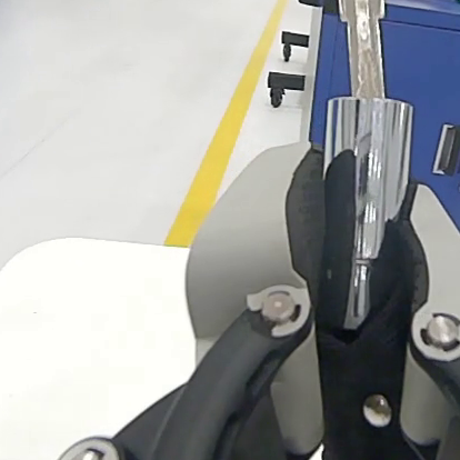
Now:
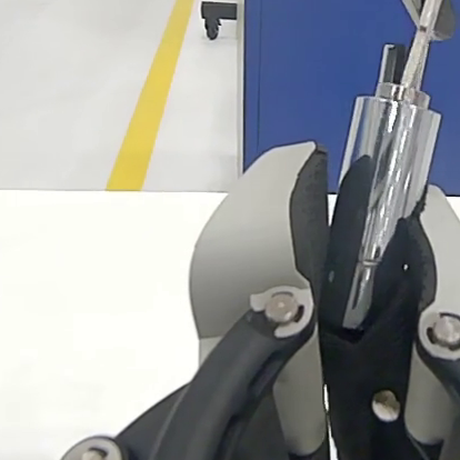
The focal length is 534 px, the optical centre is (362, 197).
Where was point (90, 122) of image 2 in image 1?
[156, 177]
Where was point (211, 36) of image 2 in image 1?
[275, 103]
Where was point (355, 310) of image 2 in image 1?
moved
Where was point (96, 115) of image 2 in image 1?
[162, 170]
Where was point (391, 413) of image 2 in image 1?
moved
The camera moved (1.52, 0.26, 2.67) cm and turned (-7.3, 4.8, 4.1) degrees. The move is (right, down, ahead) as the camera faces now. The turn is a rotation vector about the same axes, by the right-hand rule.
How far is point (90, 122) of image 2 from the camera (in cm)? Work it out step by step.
In image 1: (156, 177)
Lens distortion: small
Without the rotation = (156, 177) rotated by (7.3, -4.8, -4.1) degrees = (97, 123)
Shift in x = 97 - 90 = 7 px, too small to triangulate
Depth: about 178.4 cm
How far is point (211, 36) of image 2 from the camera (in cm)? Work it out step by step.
In image 1: (275, 103)
Lens distortion: small
Without the rotation = (275, 103) rotated by (7.3, -4.8, -4.1) degrees = (215, 37)
Shift in x = 215 - 211 = 4 px, too small to triangulate
Depth: about 251.1 cm
